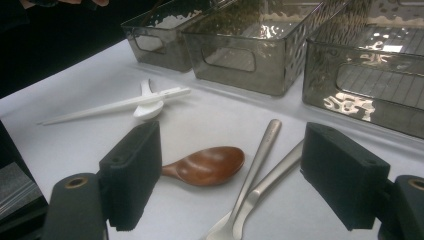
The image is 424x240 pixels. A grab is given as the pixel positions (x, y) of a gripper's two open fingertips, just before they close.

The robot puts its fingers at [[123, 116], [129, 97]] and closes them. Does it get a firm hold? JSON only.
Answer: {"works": true}

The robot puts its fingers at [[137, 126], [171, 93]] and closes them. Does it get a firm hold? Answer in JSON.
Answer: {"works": true}

